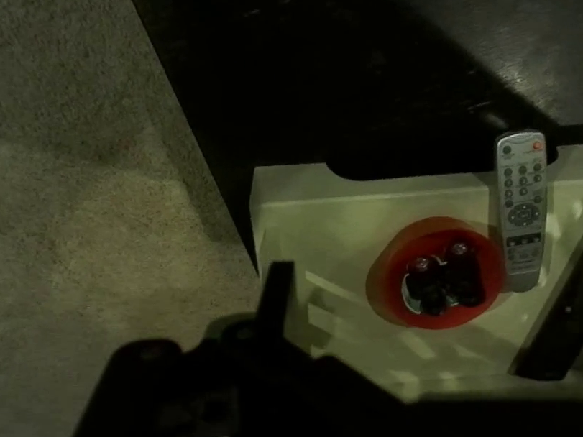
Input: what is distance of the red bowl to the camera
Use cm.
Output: 49.7 centimetres
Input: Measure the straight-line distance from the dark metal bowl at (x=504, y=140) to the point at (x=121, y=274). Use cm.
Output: This image doesn't seem to have a dark metal bowl in it.
